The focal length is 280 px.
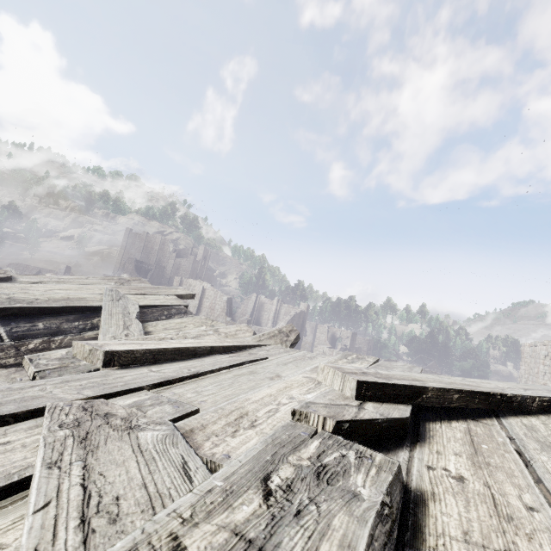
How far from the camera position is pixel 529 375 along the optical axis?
2297cm

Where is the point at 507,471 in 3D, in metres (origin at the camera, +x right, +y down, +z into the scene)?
(1.26, 1.06, 1.49)

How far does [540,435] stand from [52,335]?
5.27 m

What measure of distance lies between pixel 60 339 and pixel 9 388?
87.9 inches

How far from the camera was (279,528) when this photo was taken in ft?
2.51

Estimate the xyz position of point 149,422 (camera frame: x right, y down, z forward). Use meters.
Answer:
(-0.68, 0.79, 1.48)

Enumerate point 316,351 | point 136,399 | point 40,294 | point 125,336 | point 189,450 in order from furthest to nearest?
point 316,351
point 40,294
point 125,336
point 136,399
point 189,450

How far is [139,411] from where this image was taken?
1687 mm

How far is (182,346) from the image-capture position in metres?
3.22

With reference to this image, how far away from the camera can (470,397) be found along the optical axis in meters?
2.24

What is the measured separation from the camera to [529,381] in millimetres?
22562

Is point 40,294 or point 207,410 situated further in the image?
point 40,294

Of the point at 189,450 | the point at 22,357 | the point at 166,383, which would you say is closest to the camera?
the point at 189,450

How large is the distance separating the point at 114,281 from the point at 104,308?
188 cm

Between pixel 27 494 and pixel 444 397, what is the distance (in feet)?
8.23

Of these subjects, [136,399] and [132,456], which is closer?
[132,456]

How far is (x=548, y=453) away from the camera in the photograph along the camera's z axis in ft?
5.77

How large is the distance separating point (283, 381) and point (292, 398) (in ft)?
1.61

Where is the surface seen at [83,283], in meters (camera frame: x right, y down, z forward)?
(-3.91, 0.17, 5.60)

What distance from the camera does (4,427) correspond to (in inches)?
54.5

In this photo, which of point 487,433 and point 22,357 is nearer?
point 487,433

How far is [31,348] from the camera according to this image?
337 centimetres

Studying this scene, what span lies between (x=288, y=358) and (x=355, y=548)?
3243mm
